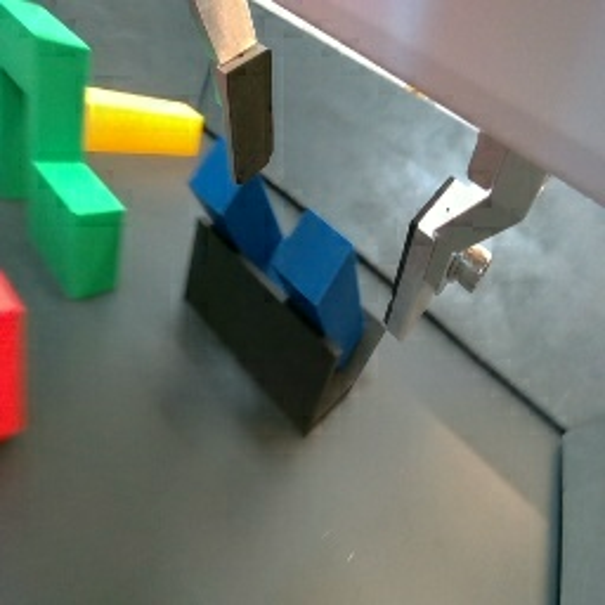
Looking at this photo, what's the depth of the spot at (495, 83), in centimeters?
6.0 cm
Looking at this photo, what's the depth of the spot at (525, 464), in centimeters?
29.2 cm
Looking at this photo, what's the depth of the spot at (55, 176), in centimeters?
22.2 cm
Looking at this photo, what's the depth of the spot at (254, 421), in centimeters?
21.6 cm
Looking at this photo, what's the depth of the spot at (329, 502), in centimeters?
19.8 cm
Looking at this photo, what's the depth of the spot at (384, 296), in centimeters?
40.1 cm
